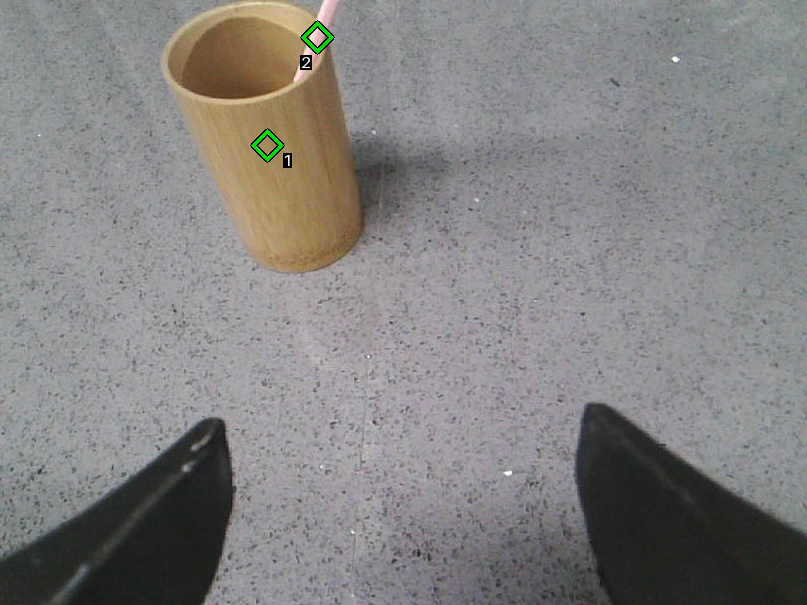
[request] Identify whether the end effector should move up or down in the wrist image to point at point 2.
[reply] up
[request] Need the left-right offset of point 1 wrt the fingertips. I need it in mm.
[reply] left by 67 mm
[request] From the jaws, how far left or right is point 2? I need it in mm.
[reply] left by 42 mm
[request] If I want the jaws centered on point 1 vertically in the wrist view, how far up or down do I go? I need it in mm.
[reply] up by 31 mm
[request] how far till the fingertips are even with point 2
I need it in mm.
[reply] 208 mm
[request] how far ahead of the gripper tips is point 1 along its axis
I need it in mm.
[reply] 200 mm
